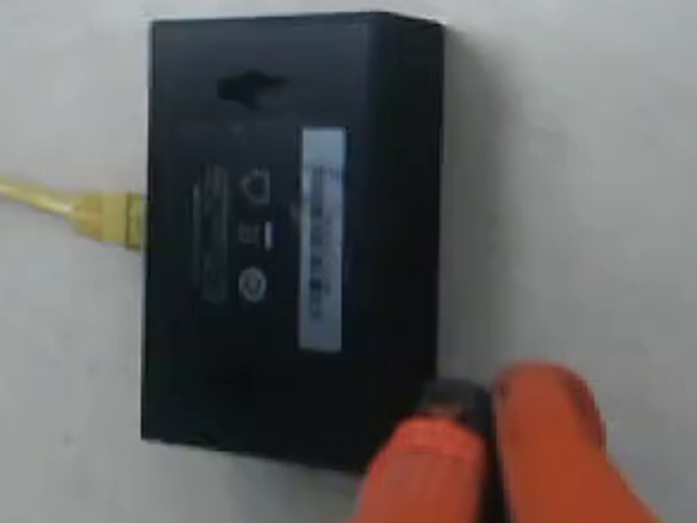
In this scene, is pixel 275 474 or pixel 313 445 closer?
pixel 313 445

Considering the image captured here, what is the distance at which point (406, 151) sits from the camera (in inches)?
8.00

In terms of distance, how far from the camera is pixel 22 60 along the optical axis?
278 mm

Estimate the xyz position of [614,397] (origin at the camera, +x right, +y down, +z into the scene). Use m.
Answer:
(0.047, 0.024, 0.206)

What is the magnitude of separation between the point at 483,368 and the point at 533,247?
25 millimetres

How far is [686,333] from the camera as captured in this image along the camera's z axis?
19.7cm

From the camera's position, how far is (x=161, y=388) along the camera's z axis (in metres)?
0.227

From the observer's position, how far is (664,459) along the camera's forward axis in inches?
7.92

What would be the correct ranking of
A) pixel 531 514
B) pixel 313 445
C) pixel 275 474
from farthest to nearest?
pixel 275 474, pixel 313 445, pixel 531 514

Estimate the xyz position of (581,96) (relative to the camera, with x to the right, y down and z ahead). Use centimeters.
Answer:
(4.1, -2.9, 20.4)

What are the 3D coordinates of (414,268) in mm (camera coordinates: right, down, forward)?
(12, 1, 207)

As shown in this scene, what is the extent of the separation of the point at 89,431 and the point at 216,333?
0.070 m

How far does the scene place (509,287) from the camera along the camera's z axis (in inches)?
8.51

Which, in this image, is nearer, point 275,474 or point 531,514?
point 531,514

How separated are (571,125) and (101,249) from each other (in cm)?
11.7

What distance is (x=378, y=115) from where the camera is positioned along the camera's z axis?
195 millimetres

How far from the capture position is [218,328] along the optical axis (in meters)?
0.217

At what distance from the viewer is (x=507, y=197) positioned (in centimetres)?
21.4

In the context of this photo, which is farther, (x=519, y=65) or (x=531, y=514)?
(x=519, y=65)

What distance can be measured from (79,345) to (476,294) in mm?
100

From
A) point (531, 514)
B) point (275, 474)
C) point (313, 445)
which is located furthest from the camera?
point (275, 474)
